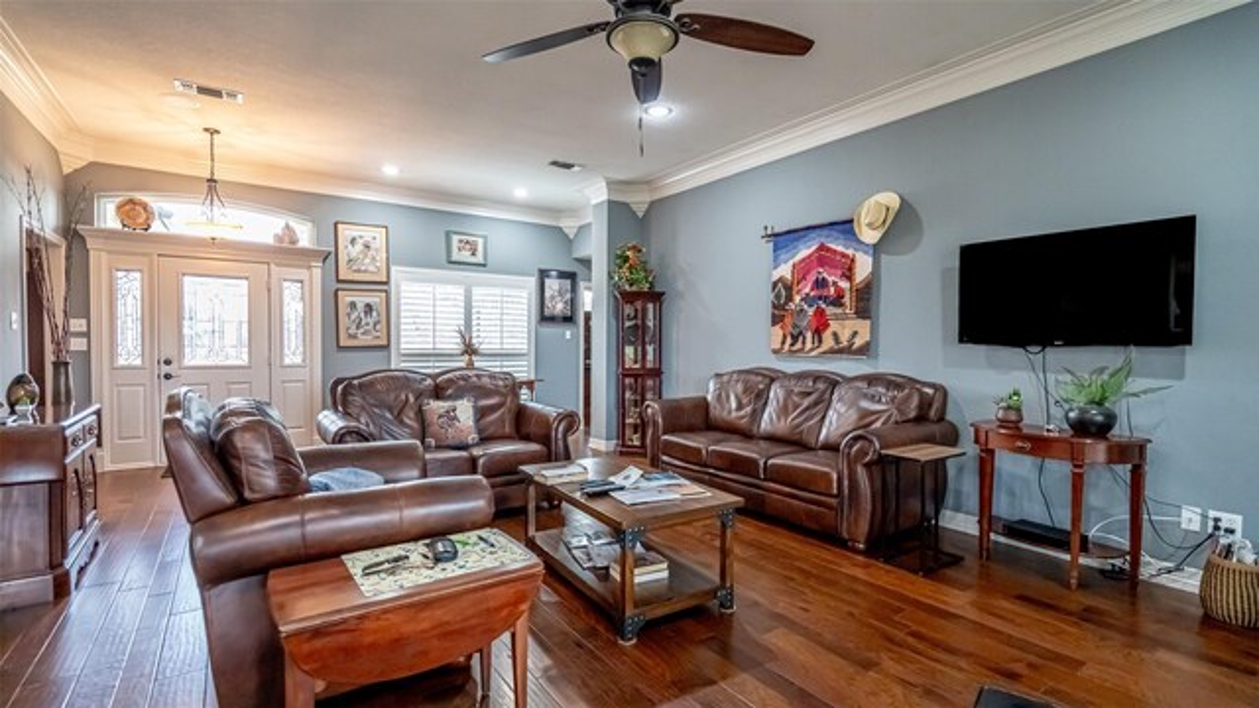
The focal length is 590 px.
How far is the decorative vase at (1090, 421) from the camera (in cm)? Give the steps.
Edges: (1064, 419), (1117, 419)
Physical size ≈ 25.4 cm
Size in the image = 1117 − 1064 = 53 px
Depth = focal length × physical size ÷ size in the image = 590 × 25.4 ÷ 53 = 282.8 cm
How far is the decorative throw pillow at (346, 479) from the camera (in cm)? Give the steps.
Edges: (308, 482), (382, 476)
Physical size ≈ 28.1 cm
Size in the image = √((382 − 308)² + (482 − 476)²) = 74 px
Depth = focal length × physical size ÷ size in the image = 590 × 28.1 ÷ 74 = 224.0 cm
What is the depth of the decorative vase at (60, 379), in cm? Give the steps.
Edges: (62, 358), (62, 406)
Physical size ≈ 29.2 cm
Size in the image = 406 − 358 = 48 px
Depth = focal length × physical size ÷ size in the image = 590 × 29.2 ÷ 48 = 358.9 cm
